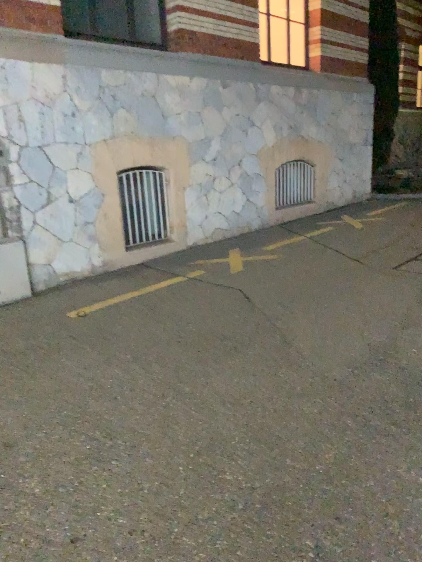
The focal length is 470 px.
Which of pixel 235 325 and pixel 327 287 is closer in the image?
pixel 235 325

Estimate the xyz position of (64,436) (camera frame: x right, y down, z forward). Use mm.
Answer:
(-816, 905, 2600)

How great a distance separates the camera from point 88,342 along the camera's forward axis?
12.6ft

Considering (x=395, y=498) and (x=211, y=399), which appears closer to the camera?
(x=395, y=498)

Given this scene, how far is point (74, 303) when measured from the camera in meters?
4.95

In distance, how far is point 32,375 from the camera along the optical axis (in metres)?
3.33

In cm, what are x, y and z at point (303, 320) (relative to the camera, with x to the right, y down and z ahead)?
(80, 39, 400)

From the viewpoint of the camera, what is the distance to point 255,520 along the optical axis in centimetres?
196

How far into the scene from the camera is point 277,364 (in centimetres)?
328

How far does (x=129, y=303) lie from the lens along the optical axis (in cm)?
473

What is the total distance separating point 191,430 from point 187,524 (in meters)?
0.65

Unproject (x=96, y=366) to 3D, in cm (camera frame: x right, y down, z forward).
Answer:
(-83, 67, 340)

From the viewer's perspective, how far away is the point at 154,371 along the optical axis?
10.7 feet

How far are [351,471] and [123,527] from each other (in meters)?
1.07

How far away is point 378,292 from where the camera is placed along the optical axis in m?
4.48

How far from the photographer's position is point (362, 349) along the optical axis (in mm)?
3412

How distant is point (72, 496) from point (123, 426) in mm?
556

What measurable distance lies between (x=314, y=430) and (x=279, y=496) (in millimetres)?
534

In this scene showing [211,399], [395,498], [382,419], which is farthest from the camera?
[211,399]

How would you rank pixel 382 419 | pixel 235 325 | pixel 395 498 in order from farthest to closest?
pixel 235 325, pixel 382 419, pixel 395 498

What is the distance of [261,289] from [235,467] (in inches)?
105

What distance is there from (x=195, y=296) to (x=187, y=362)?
1449mm

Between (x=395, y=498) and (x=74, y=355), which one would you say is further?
(x=74, y=355)
